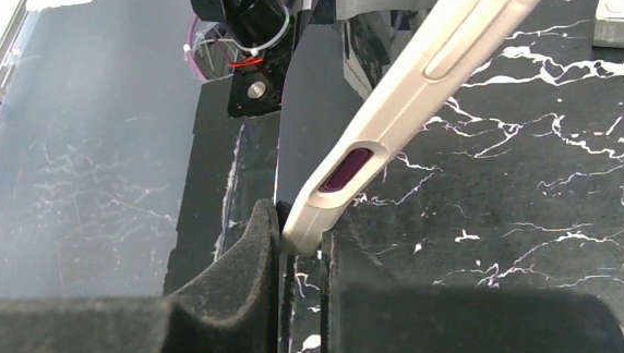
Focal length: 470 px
I want the one farther from the camera, the spot at (22, 211) or the spot at (151, 232).
Answer: the spot at (22, 211)
Give me the range from the camera to the spot at (62, 69). [cm]
Answer: 66.8 centimeters
How far is the spot at (237, 276) from where the picture was taken, in cm?
Answer: 8.9 centimeters
